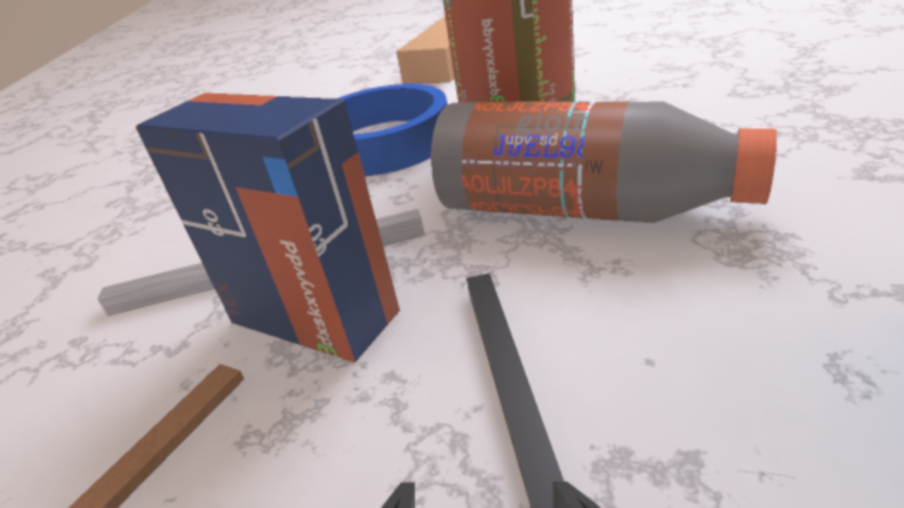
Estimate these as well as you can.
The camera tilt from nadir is 56 degrees.
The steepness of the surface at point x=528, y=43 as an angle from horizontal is 90 degrees.
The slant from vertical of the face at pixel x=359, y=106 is 0 degrees.
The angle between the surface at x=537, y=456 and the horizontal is 0 degrees.
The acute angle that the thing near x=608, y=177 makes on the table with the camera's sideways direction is 22 degrees.
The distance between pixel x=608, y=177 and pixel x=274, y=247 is 13cm.
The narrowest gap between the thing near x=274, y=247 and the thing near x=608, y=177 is 6cm.
